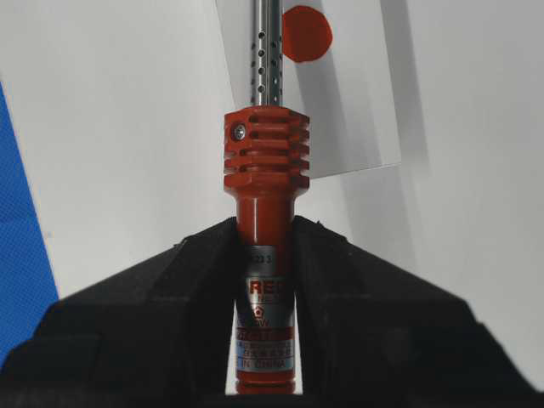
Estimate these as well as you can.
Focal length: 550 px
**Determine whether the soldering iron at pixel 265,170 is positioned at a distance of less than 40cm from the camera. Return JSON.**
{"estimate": true}

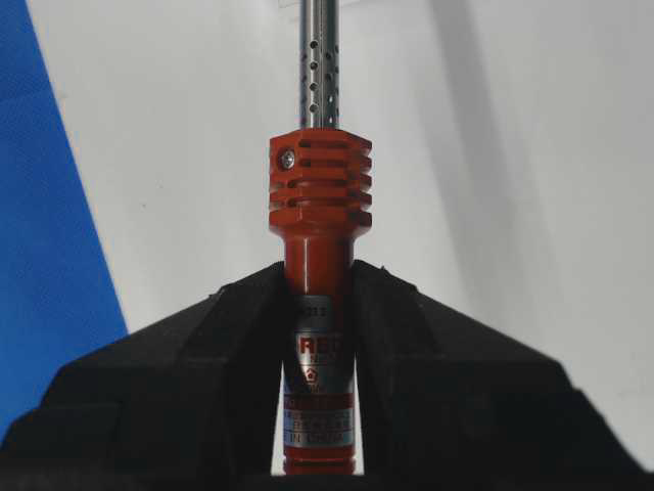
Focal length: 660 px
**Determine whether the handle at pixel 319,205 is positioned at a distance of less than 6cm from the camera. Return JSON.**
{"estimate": false}

